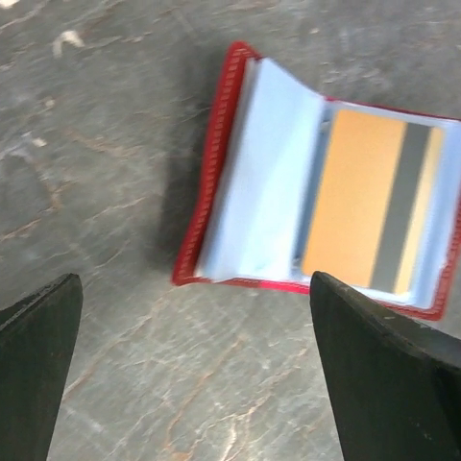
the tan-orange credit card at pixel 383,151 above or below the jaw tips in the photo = above
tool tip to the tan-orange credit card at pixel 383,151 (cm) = 12
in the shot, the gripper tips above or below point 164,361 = above
